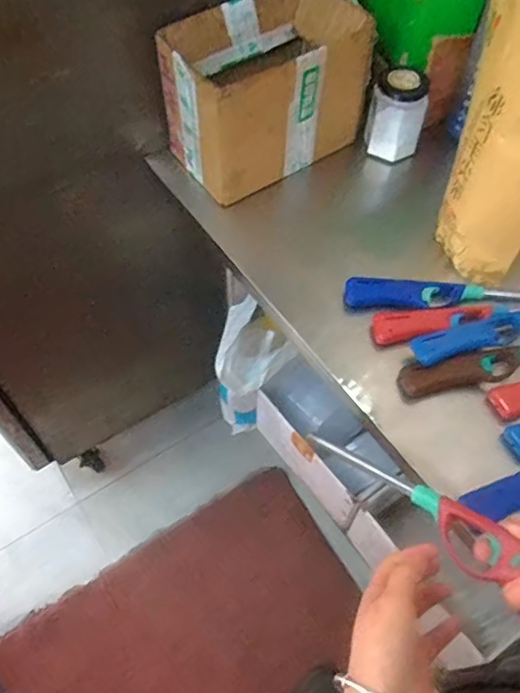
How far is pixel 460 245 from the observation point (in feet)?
2.12

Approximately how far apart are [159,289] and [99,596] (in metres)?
0.63

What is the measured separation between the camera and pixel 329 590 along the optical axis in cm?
120.1

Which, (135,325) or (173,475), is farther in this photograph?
(173,475)

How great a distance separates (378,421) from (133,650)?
82.7 cm

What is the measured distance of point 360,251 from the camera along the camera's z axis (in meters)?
0.86

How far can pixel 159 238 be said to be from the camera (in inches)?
42.57

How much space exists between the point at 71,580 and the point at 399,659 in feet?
3.51

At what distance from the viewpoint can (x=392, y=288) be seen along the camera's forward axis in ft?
2.12

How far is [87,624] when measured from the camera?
1103 mm

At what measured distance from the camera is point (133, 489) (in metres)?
1.34

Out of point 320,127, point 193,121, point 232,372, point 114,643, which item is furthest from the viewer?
point 114,643

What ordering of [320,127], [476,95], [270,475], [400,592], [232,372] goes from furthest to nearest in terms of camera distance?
[270,475], [232,372], [320,127], [476,95], [400,592]

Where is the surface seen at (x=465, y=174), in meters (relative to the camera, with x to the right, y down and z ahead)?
(0.219, -0.182, 0.606)

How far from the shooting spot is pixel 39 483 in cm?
125.7

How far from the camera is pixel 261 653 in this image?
1.14m

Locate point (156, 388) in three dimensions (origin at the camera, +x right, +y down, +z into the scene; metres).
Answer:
(-0.216, 0.089, 1.186)

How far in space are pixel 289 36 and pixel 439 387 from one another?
489mm

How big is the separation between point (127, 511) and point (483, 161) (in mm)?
1085

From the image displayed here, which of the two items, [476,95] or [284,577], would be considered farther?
[284,577]

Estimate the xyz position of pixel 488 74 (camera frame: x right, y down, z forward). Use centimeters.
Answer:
(21.7, -25.8, 54.4)

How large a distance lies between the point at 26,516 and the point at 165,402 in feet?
1.28

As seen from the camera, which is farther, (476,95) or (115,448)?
(115,448)
